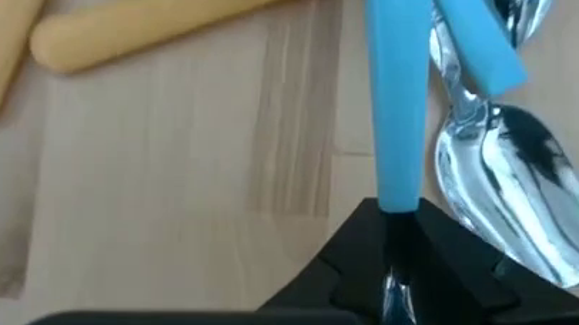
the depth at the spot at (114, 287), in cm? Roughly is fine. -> Approximately 15 centimeters
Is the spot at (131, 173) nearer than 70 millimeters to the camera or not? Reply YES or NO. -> NO
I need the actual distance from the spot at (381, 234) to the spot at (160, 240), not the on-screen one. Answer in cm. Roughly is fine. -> Approximately 9 centimeters
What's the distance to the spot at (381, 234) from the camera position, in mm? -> Approximately 83 millimeters
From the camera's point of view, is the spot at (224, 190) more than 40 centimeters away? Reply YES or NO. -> NO
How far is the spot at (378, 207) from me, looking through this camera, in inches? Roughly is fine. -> Approximately 4 inches
